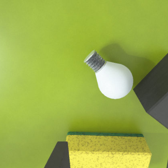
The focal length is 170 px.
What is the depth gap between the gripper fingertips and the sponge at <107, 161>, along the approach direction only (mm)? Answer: 71 mm
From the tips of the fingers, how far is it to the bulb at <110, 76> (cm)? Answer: 8.0 cm
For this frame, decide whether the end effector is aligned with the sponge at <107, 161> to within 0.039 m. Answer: no
